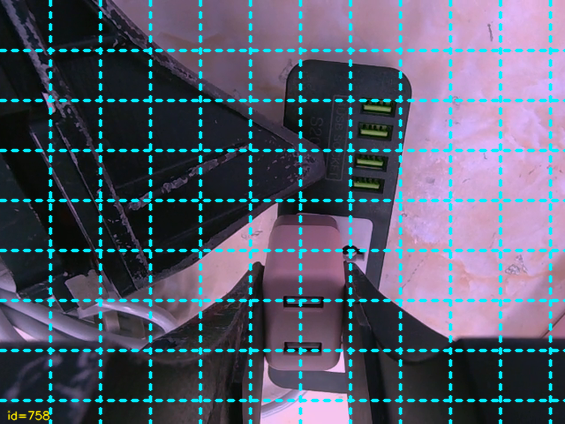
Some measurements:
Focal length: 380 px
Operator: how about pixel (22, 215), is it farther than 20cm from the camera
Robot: no
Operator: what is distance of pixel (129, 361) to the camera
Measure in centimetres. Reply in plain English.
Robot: 3.4cm, roughly.
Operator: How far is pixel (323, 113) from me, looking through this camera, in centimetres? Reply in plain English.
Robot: Roughly 14.6cm.
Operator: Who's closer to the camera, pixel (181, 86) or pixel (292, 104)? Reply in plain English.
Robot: Pixel (181, 86), I think.
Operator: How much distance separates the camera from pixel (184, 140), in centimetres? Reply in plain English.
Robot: 11.1cm, roughly.
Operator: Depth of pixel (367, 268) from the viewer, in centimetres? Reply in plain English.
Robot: Depth: 16.6cm.
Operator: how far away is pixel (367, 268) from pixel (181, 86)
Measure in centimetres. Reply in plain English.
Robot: It comes to 10.6cm.
